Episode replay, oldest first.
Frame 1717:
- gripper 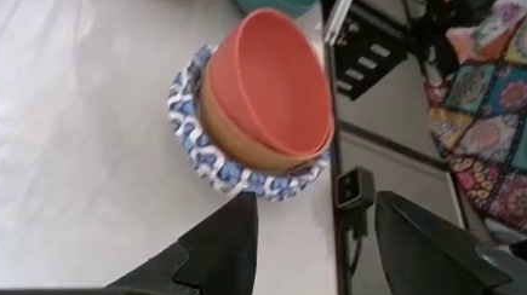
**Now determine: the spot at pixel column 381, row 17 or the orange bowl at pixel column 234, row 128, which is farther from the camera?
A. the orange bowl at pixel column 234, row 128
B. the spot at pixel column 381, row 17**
B. the spot at pixel column 381, row 17

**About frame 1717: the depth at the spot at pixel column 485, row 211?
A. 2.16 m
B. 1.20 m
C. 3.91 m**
A. 2.16 m

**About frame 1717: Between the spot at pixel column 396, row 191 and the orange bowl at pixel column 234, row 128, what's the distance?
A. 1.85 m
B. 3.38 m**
A. 1.85 m

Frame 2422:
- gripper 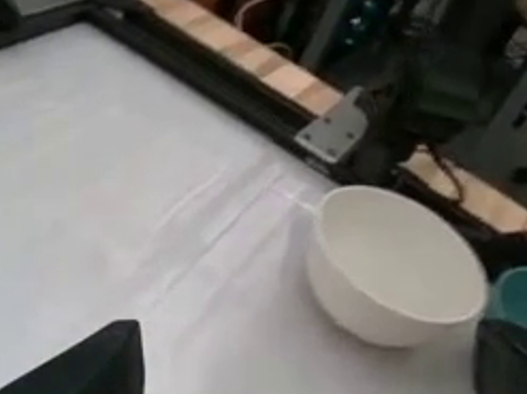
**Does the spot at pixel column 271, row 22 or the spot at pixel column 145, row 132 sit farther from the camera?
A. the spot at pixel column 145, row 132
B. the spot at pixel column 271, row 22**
B. the spot at pixel column 271, row 22

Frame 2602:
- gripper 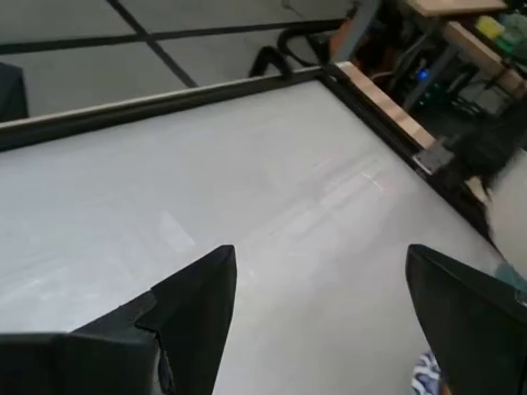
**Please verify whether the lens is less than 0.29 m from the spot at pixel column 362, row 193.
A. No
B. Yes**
A. No

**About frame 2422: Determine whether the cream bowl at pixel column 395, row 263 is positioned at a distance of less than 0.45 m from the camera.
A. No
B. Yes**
A. No

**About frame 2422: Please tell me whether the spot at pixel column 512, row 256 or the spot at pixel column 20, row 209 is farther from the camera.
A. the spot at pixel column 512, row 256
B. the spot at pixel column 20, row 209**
A. the spot at pixel column 512, row 256

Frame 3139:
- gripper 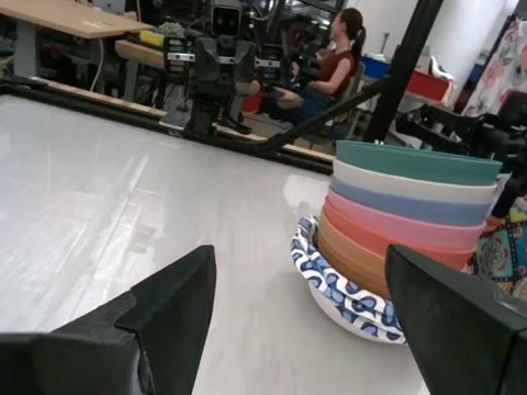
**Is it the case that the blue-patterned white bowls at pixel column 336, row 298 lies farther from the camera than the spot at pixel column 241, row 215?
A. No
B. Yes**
A. No

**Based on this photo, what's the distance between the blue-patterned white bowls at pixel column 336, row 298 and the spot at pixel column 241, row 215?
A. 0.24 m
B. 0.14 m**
A. 0.24 m

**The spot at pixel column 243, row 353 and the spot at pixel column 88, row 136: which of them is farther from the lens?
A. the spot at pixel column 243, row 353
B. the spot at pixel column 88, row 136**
B. the spot at pixel column 88, row 136

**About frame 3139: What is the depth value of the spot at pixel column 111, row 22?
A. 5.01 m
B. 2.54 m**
B. 2.54 m

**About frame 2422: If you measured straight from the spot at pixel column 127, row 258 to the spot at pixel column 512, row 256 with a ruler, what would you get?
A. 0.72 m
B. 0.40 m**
B. 0.40 m

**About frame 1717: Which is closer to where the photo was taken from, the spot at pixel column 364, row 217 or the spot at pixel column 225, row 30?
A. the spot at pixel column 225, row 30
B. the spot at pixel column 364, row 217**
B. the spot at pixel column 364, row 217

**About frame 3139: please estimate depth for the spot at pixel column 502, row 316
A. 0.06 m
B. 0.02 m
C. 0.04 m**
A. 0.06 m

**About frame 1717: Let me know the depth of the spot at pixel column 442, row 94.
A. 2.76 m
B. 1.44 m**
A. 2.76 m

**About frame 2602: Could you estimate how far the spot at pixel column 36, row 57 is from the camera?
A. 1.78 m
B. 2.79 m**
A. 1.78 m

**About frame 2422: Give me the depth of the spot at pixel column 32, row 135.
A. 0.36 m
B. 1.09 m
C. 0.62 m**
C. 0.62 m

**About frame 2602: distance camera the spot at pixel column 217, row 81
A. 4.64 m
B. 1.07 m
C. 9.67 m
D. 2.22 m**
D. 2.22 m

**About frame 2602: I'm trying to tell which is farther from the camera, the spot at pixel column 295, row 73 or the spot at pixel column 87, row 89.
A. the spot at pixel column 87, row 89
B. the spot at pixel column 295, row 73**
A. the spot at pixel column 87, row 89

